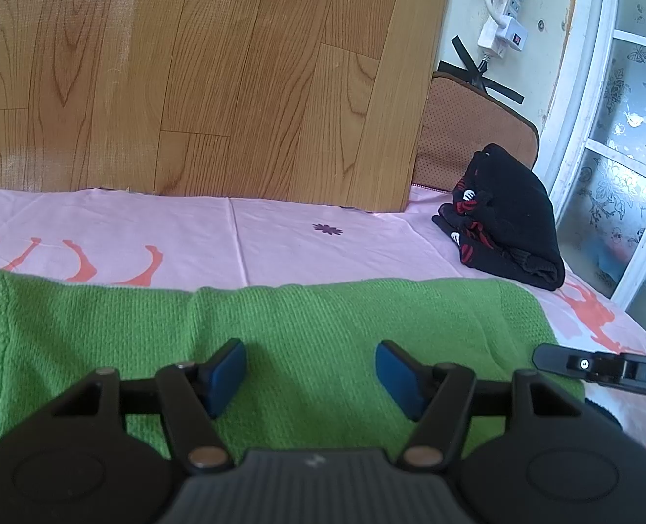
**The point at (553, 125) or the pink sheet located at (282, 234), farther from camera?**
The point at (553, 125).

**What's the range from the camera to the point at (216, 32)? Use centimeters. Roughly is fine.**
36 cm or so.

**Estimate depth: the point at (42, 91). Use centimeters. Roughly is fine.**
Estimated at 30 cm.

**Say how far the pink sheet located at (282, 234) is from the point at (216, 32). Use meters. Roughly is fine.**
Best guess: 0.25 m.

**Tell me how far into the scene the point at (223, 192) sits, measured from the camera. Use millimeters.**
The point at (223, 192) sits about 461 mm away.

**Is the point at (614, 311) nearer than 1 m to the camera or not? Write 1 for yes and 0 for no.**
1

